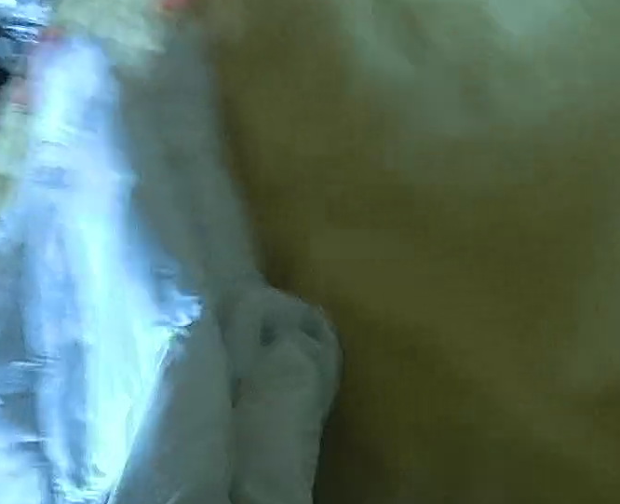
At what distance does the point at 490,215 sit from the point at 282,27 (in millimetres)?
119

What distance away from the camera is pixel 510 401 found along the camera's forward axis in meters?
0.11

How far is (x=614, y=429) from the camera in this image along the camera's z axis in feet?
0.31

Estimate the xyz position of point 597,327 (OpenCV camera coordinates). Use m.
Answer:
(0.046, 0.010, 0.102)

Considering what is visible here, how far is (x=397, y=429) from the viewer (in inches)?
5.00

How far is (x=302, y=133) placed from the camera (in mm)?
189

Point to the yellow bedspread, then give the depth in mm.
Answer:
(564, 202), 114 mm

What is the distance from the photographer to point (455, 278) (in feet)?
0.42

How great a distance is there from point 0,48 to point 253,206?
2.674ft

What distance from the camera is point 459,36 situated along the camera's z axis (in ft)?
0.48

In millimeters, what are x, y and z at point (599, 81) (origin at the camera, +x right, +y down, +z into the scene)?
(52, -31, 114)

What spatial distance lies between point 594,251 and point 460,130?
1.69 inches

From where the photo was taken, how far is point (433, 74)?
0.494 feet

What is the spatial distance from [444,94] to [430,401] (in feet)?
0.21

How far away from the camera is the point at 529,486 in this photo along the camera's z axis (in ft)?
0.33
